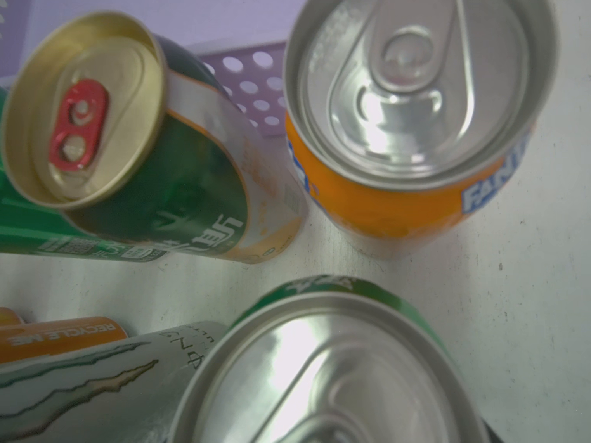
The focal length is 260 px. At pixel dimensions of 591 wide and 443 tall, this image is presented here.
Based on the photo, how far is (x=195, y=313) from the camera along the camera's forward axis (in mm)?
182

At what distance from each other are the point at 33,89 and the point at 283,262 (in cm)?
12.8

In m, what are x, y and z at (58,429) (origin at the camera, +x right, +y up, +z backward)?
(-0.065, -0.053, -0.074)

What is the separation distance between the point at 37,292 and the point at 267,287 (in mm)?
192

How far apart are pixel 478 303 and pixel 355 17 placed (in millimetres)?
148

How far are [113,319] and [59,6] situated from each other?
280mm

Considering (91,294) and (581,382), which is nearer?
(581,382)

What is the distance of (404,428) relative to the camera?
41 millimetres

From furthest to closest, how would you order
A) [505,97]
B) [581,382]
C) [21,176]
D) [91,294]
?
[91,294] → [581,382] → [21,176] → [505,97]

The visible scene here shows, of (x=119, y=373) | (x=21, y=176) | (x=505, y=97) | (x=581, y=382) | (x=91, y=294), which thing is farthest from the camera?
(x=91, y=294)

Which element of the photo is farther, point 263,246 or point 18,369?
point 263,246

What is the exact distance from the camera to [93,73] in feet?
0.260

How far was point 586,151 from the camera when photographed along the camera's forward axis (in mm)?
137

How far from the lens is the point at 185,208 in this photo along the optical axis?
0.082m

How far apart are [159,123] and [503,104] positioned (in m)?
0.077

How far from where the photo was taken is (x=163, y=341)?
0.414 feet

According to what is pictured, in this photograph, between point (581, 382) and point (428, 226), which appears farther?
point (581, 382)

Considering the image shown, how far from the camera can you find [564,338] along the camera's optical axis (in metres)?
0.125

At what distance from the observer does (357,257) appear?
0.530 ft

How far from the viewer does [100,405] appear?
86mm

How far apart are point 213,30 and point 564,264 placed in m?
0.283

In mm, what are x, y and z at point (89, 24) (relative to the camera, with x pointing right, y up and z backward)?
(-58, 52, -81)

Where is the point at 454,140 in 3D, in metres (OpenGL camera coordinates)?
(0.031, 0.015, -0.050)
